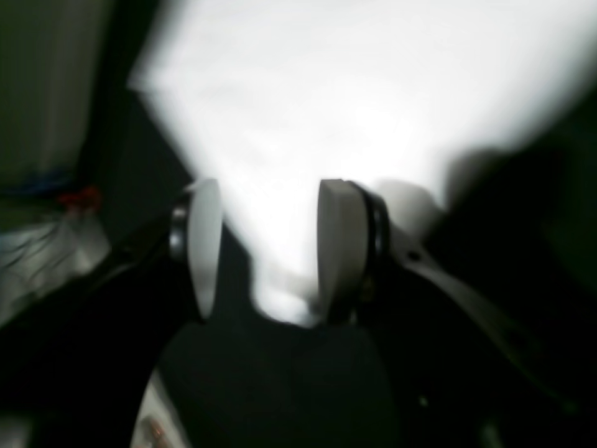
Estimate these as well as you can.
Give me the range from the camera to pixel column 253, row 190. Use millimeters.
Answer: ~270 mm
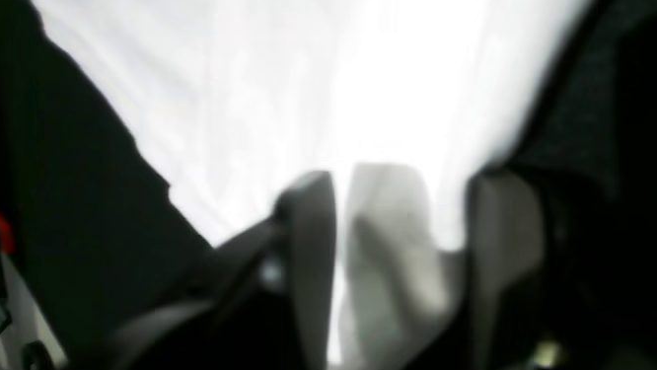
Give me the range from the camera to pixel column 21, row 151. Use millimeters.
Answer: ~448 mm
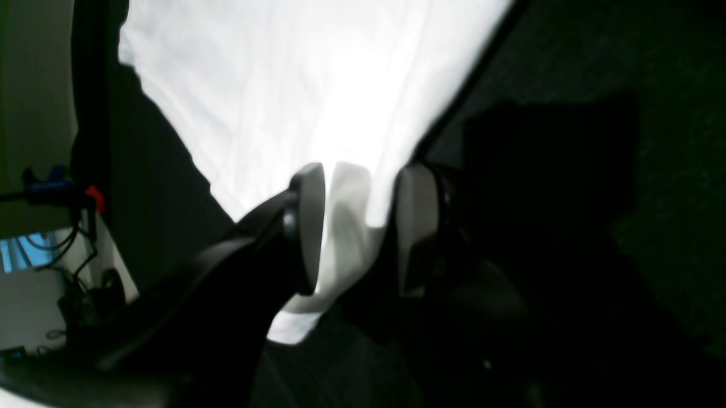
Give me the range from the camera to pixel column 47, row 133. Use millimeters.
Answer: ~526 mm
